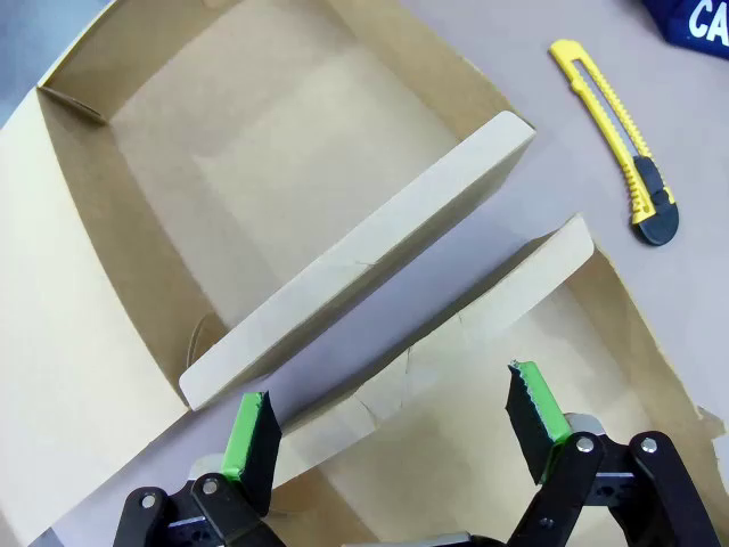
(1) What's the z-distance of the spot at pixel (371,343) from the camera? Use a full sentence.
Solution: The range from the camera to the spot at pixel (371,343) is 24.3 cm.
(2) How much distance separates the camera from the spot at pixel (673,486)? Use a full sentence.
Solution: The distance from the camera to the spot at pixel (673,486) is 6.6 cm.
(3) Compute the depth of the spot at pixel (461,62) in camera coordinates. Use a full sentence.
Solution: The spot at pixel (461,62) sits 16.2 cm from the camera.
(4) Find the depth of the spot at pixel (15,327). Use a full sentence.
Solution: The z-distance from the camera to the spot at pixel (15,327) is 16.8 cm.
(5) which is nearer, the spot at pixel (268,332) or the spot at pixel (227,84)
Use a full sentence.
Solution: Between the spot at pixel (227,84) and the spot at pixel (268,332), the nearer to the camera turns out to be the spot at pixel (268,332).
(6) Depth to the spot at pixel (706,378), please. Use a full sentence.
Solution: The distance between the lens and the spot at pixel (706,378) is 21.2 cm.
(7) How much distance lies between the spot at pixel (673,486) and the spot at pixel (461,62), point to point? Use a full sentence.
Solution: A straight line from the spot at pixel (673,486) to the spot at pixel (461,62) would be 17.4 cm long.
